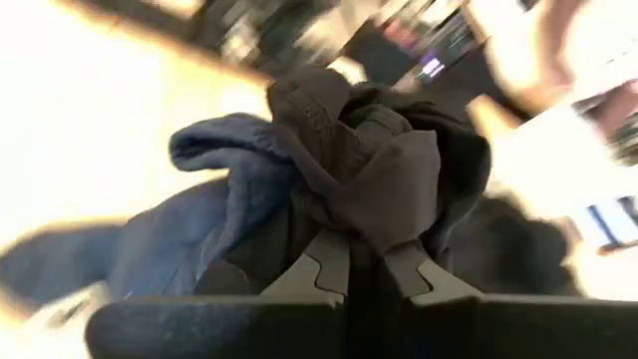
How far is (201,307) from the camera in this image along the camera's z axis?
3.5 cm

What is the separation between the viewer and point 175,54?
491 mm

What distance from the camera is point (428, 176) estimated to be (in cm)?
9.5

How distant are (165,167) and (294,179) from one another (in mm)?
345

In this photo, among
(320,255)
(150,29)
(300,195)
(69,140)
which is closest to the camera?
(320,255)

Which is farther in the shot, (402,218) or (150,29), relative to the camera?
(150,29)

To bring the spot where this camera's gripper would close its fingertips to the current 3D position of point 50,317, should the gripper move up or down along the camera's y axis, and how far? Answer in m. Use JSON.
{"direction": "down", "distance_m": 0.096}

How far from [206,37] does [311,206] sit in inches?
21.37

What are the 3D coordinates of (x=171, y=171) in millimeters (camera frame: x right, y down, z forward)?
(-184, -12, 403)

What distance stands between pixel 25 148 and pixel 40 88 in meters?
0.08

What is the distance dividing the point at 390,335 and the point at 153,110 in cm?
44.9

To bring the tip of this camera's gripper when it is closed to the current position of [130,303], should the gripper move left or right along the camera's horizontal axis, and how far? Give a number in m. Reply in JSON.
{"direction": "left", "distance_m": 0.031}

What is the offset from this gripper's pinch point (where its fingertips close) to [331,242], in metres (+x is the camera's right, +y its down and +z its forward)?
(-0.008, -0.003, -0.028)

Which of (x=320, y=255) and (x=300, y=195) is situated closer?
(x=320, y=255)

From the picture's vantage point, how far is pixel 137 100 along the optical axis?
420 millimetres

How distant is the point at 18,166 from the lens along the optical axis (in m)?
0.32

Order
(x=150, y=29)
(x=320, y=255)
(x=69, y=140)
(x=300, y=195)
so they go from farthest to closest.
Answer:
(x=150, y=29)
(x=69, y=140)
(x=300, y=195)
(x=320, y=255)

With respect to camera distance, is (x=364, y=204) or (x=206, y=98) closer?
(x=364, y=204)

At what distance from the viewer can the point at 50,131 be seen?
0.34 m

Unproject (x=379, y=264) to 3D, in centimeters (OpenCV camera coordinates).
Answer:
(1.3, 1.9, 7.3)

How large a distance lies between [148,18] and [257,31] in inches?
6.95

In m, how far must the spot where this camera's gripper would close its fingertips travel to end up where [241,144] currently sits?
0.05

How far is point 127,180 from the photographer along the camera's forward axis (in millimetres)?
367

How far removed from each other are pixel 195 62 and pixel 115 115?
165mm

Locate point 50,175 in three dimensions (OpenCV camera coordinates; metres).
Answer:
(-0.274, -0.006, 0.326)

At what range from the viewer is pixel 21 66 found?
359mm

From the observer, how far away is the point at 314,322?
3.5cm
